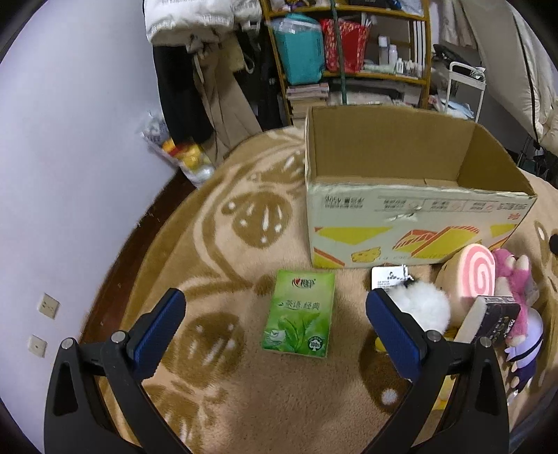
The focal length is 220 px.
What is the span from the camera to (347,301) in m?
0.189

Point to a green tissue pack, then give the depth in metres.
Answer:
[298,318], 0.163 metres

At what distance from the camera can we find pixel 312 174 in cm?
14.9

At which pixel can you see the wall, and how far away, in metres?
[116,87], 0.586 metres

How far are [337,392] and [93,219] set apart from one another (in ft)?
3.270

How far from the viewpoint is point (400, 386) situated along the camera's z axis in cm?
12.7

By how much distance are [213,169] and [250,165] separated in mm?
703

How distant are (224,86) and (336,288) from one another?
915 millimetres

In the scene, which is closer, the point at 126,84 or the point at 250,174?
the point at 250,174

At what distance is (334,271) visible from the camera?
0.688 feet

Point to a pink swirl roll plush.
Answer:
(476,272)

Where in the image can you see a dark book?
(492, 318)

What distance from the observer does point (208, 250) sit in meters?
0.274

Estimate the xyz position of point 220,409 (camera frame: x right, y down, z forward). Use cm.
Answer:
(-5.2, 17.0, 14.4)

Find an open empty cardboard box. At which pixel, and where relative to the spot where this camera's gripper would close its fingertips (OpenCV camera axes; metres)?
(411,224), offset (0.106, -0.038, 0.013)

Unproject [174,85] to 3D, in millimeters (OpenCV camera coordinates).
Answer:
(-397, -559, 637)

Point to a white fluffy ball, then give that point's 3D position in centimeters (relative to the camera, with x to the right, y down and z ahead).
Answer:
(424, 306), at (11.2, 5.8, 12.6)

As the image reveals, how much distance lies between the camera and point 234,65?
0.722 metres

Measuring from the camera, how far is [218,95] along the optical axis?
2.586 feet

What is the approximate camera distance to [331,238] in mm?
168

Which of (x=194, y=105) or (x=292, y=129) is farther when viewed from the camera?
(x=194, y=105)

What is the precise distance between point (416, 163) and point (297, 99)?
2.548ft

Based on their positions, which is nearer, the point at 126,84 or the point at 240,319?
the point at 240,319
